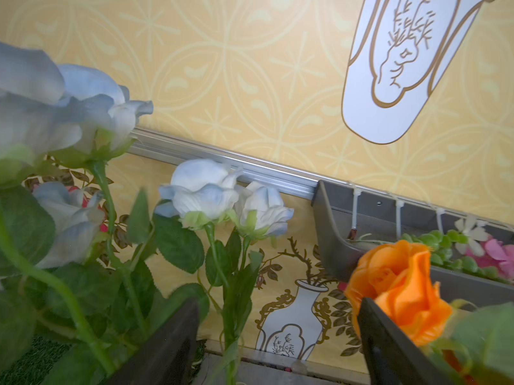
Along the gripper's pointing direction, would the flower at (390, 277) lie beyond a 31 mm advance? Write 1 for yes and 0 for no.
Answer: 1
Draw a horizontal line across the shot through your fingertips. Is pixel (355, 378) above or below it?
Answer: below
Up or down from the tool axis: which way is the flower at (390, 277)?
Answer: down
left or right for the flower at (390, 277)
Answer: right
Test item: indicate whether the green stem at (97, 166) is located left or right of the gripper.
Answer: left
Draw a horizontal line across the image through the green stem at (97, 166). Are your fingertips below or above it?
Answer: below
